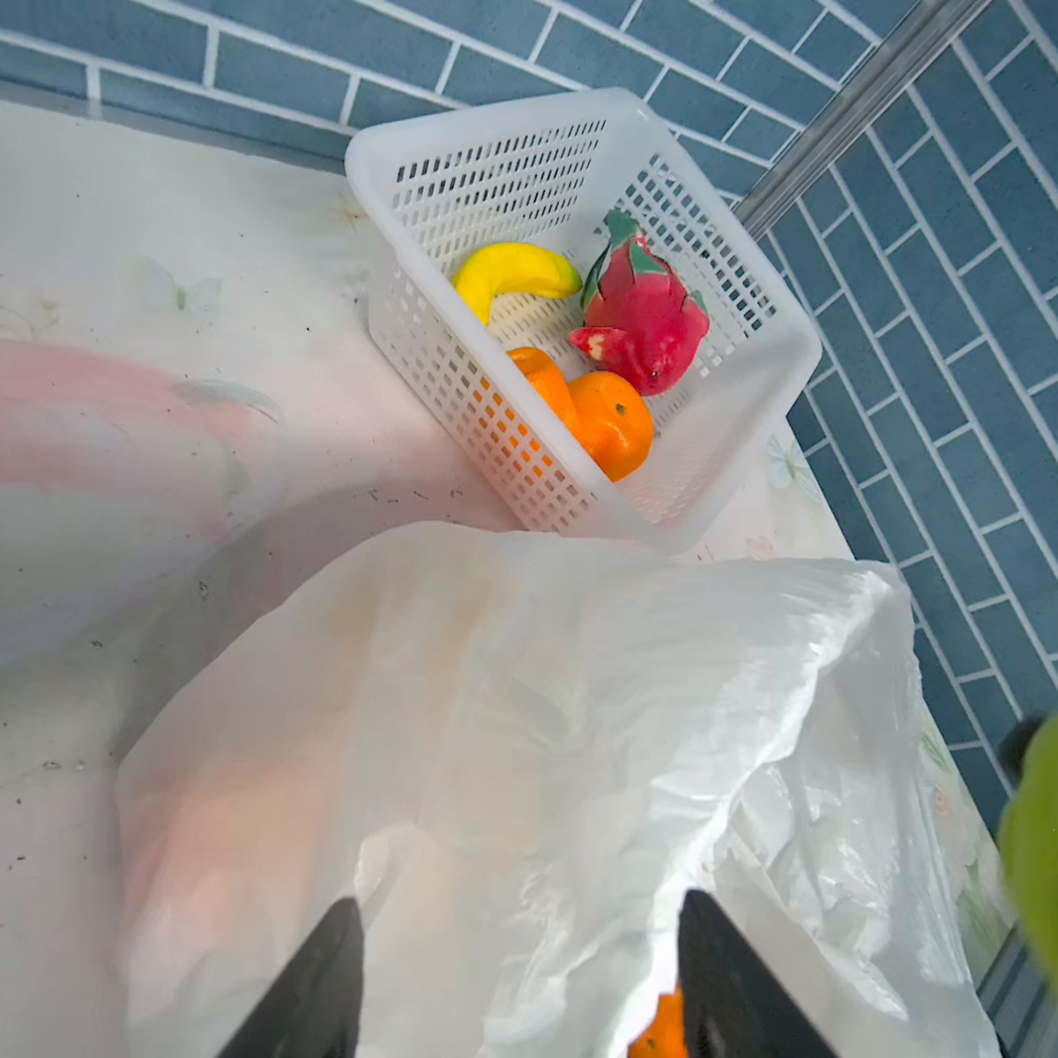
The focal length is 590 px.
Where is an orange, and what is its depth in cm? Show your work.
Pixel: (619, 428)
Opposite edges: (582, 377), (641, 465)
Span in pixels = sqrt((641 - 582)**2 + (465 - 377)**2) = 106 px
Physical span ~ 7.0 cm
Distance = focal length * physical span / span in pixels = 590 * 7.0 / 106 = 39.0 cm
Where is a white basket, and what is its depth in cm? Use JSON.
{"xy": [518, 170], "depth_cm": 41.6}
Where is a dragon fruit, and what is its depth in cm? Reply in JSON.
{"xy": [648, 321], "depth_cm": 42.6}
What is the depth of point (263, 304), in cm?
36.2
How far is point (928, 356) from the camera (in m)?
0.591
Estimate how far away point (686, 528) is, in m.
0.322
